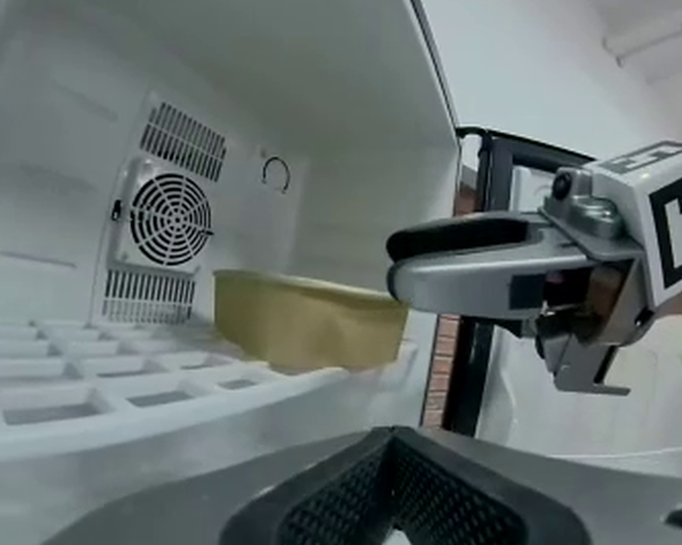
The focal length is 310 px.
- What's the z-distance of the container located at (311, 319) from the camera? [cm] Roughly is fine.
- 17 centimeters
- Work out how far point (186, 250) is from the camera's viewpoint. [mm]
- 284 millimeters
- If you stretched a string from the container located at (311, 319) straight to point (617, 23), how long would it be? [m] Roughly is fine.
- 2.61 meters
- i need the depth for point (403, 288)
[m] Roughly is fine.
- 0.16 meters
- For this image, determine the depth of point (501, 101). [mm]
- 855 millimeters
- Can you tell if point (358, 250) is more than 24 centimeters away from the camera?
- yes
